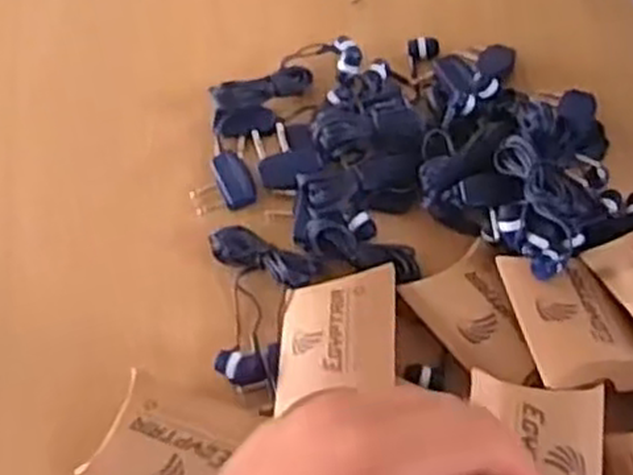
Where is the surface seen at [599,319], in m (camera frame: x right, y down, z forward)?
(0.126, 0.037, 0.379)

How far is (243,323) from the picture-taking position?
1.409 ft

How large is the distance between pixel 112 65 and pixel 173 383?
22.3cm

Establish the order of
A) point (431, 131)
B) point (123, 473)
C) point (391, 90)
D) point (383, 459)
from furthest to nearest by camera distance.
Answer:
point (391, 90) > point (431, 131) > point (123, 473) > point (383, 459)

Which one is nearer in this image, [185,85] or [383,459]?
[383,459]

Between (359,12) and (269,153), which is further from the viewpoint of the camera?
(359,12)

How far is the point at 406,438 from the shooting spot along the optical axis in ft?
0.814

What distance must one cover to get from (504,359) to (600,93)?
188mm

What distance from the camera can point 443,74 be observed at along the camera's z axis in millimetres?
495

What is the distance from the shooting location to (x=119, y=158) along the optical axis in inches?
19.26

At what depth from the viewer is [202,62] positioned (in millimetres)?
533

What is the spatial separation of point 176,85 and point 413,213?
17.0cm

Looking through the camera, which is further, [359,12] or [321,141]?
[359,12]

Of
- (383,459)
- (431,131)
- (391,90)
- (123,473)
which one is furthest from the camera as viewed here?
(391,90)

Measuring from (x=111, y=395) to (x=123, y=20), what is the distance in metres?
0.262

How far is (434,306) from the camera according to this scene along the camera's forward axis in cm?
40.3

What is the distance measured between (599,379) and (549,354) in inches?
0.92

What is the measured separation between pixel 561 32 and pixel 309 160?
0.185 metres

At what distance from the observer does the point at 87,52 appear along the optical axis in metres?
0.547

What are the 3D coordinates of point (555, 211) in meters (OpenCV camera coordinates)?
(0.110, -0.012, 0.394)

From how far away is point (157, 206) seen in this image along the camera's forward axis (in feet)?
1.538

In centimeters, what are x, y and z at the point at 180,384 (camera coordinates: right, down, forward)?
(-6.4, 6.9, 40.9)

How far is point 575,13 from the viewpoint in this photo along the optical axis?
20.83 inches
